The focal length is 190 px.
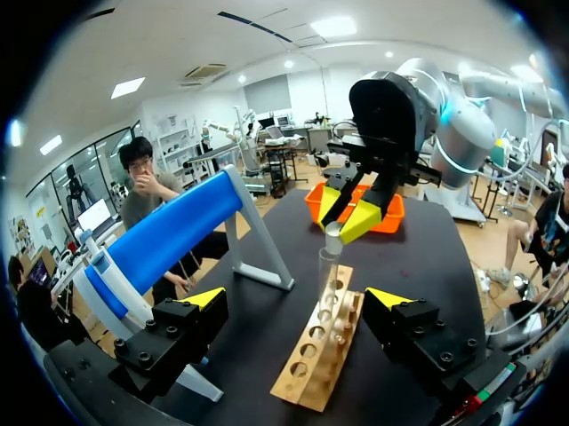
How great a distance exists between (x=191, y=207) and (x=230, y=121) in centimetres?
604.1

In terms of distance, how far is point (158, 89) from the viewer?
2.487 meters

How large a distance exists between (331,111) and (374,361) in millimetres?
5376

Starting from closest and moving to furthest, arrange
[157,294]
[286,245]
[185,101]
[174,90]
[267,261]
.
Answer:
[267,261] → [286,245] → [157,294] → [174,90] → [185,101]

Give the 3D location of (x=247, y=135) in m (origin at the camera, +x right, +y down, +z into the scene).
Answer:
(-0.768, -1.452, 2.869)

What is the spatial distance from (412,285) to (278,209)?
528 millimetres

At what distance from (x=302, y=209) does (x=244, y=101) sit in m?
6.381

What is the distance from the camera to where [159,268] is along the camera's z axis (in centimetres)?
18.3

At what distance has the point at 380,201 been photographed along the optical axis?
0.565 ft

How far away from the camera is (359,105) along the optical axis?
6.27 inches

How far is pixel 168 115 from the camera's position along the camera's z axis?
3.271 m

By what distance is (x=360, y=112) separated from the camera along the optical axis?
0.167 metres

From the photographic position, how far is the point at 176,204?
0.213m

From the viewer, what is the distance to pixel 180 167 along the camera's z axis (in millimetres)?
3887

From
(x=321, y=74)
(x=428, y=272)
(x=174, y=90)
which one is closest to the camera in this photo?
(x=428, y=272)

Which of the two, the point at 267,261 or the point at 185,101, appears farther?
the point at 185,101

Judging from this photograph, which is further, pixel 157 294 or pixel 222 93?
pixel 222 93

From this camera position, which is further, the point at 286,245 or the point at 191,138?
the point at 191,138

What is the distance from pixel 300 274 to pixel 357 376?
0.266 metres

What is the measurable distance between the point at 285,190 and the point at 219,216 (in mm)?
2567

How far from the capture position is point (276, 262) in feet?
1.202

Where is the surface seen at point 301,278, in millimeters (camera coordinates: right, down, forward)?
(19, 130, 421)

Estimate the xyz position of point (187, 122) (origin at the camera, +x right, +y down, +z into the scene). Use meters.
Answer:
(-2.724, -2.563, 3.786)
